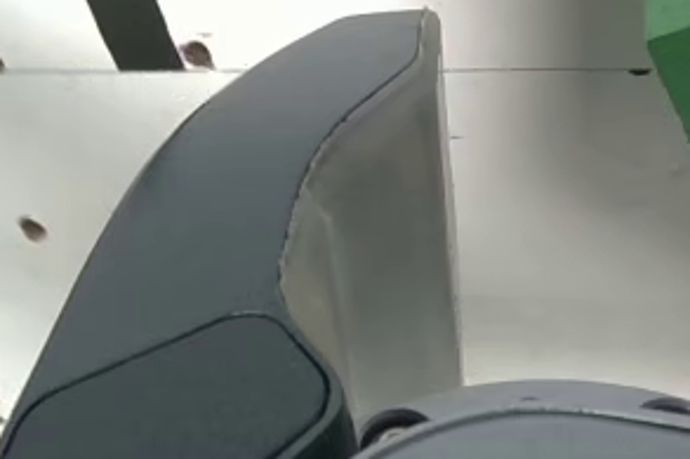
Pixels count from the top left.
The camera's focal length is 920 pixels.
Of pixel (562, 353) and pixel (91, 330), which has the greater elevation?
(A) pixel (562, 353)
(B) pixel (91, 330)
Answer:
(B)
